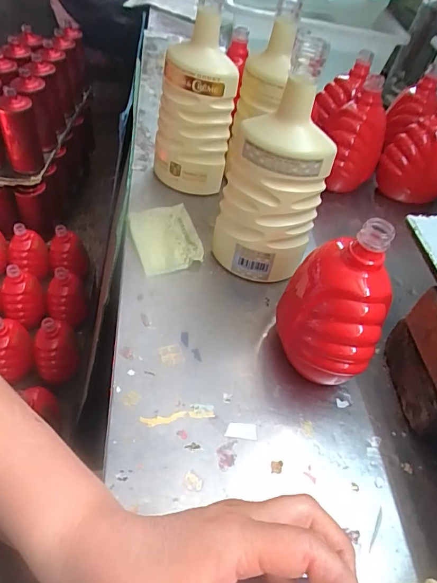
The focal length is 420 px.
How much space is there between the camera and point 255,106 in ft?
1.844

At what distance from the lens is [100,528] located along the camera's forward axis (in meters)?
0.217

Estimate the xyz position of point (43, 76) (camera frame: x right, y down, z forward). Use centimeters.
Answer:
(-45.9, -56.3, 111.0)

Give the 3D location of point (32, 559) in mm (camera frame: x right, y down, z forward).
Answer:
(-94, 135, 213)

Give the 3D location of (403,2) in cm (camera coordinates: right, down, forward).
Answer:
(41.1, -64.2, 94.0)

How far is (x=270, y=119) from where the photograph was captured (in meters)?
0.411

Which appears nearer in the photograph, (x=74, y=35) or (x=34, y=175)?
(x=34, y=175)

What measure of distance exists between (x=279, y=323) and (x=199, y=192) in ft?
0.900

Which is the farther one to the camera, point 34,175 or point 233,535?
point 34,175

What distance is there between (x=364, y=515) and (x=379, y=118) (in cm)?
52.4

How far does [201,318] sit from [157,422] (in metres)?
0.130

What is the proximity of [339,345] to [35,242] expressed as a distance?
0.953 meters

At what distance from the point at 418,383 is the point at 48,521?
1.115 feet

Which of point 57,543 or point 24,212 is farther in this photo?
point 24,212

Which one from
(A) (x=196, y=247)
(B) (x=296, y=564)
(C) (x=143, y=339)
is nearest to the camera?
(B) (x=296, y=564)

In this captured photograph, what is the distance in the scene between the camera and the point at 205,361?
43.2 cm

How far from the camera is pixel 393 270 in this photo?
1.859ft

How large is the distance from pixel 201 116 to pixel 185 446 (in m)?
0.401

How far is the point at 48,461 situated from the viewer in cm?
24.9

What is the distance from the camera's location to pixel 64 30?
1184 millimetres

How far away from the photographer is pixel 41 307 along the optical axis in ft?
3.375

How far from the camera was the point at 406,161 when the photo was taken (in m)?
0.662

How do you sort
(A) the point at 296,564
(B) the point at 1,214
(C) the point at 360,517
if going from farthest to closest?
(B) the point at 1,214, (C) the point at 360,517, (A) the point at 296,564
